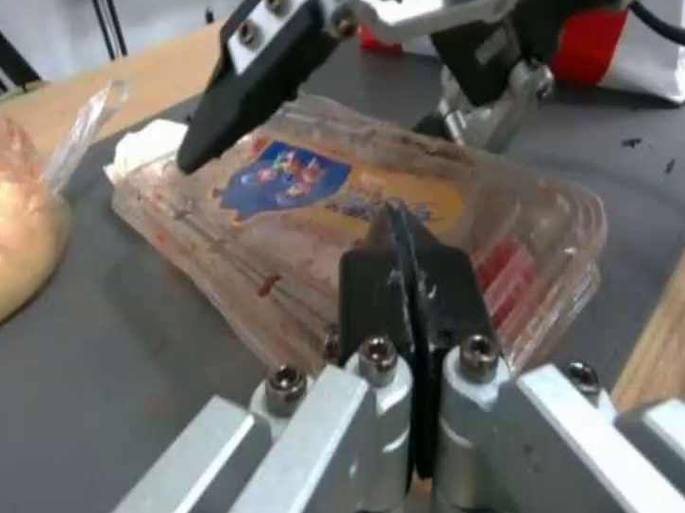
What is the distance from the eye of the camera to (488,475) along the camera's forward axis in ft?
0.318

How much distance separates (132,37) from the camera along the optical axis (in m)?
2.676

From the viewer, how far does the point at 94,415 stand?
0.563ft

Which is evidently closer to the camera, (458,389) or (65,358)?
(458,389)

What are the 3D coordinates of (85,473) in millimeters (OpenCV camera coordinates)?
(-86, 54, 155)

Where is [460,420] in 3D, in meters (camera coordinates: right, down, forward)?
(0.025, 0.026, 0.096)

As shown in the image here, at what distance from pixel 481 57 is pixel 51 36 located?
9.416ft

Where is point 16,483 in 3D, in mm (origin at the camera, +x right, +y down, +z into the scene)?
(-109, 57, 156)

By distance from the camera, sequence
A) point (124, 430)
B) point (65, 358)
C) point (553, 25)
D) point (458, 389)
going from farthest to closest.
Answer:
1. point (65, 358)
2. point (124, 430)
3. point (553, 25)
4. point (458, 389)

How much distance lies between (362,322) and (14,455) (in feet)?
0.458

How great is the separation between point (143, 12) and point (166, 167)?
287.6cm

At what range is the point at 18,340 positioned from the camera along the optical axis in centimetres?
20.8

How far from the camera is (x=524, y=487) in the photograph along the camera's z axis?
0.084m

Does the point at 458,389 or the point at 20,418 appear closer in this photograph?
the point at 458,389

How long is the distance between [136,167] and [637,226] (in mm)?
244

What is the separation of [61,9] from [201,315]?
2.788 metres

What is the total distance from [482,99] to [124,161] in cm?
19.3

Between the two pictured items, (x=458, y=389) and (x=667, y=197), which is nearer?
(x=458, y=389)

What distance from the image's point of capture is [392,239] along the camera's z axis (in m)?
0.135

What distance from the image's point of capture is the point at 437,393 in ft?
0.342

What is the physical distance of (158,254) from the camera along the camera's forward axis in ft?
0.788

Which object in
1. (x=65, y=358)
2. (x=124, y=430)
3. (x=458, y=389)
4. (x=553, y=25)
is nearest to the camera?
(x=458, y=389)

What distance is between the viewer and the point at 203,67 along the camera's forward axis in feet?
1.622
